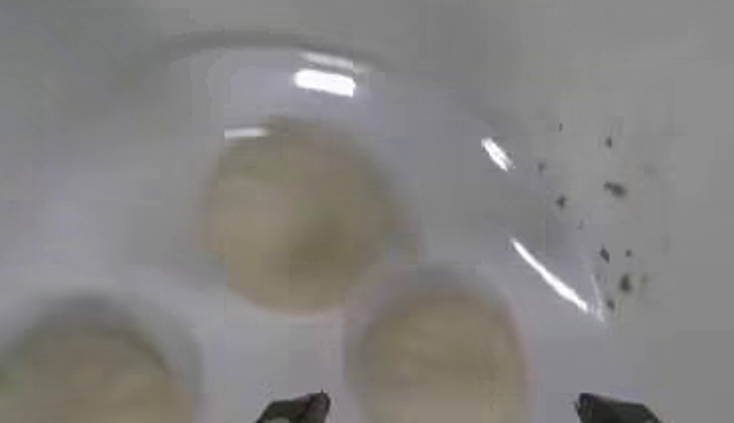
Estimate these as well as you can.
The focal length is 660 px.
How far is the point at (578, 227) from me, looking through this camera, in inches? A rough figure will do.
approximately 14 in
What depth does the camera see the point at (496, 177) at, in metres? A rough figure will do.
approximately 0.34 m
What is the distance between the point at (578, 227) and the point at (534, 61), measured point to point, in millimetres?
approximately 97 mm
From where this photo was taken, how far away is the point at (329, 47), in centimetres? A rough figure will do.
approximately 33 cm
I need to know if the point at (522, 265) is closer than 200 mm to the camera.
no
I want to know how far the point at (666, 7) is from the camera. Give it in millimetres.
approximately 403 mm
